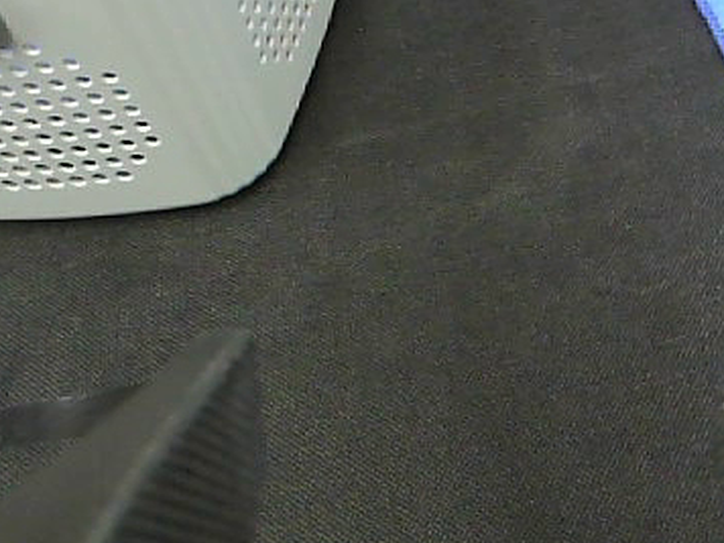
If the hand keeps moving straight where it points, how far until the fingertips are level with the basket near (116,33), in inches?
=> 9.6 inches.
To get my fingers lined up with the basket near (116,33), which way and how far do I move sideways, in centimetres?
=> 12.3 centimetres to the left.
